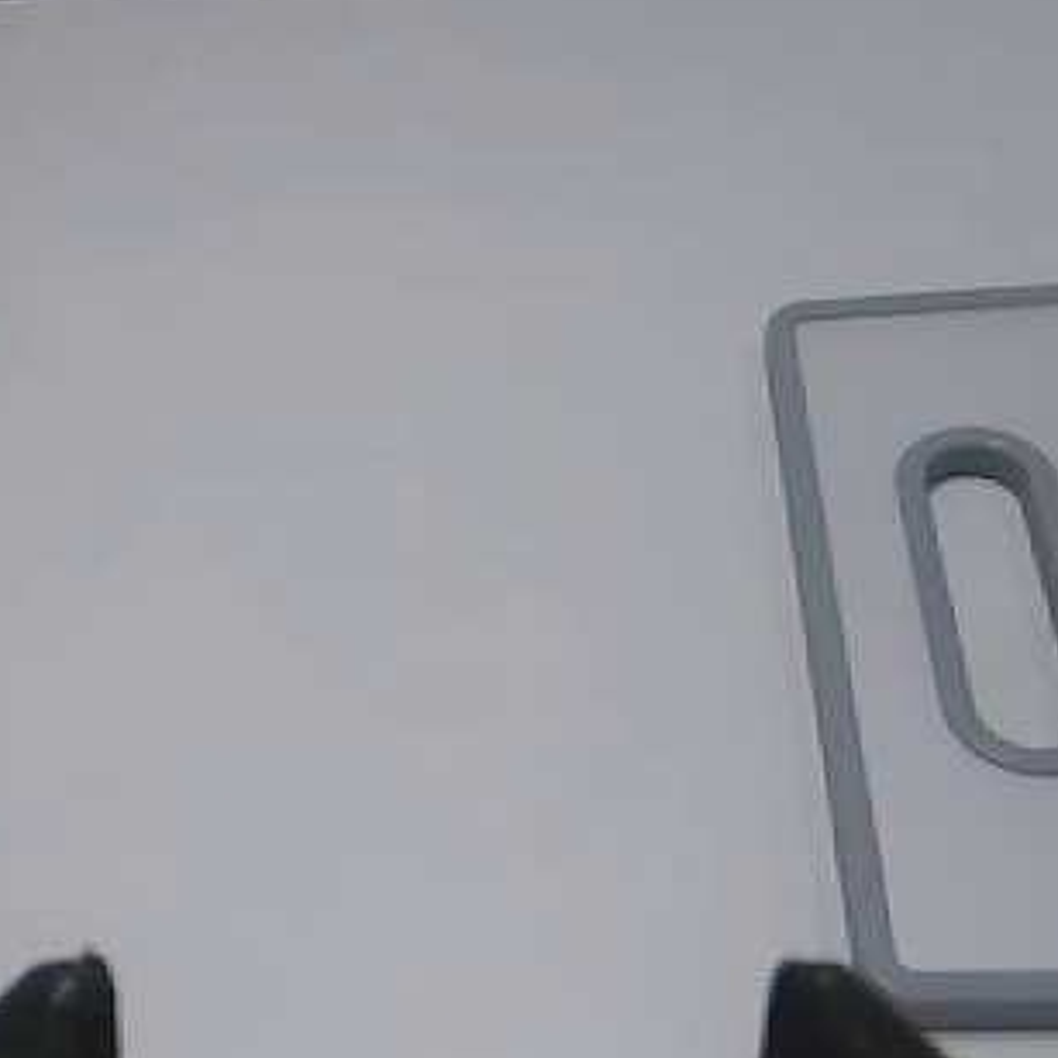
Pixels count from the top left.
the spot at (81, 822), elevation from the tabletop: 0.000 meters
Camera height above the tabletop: 0.330 meters
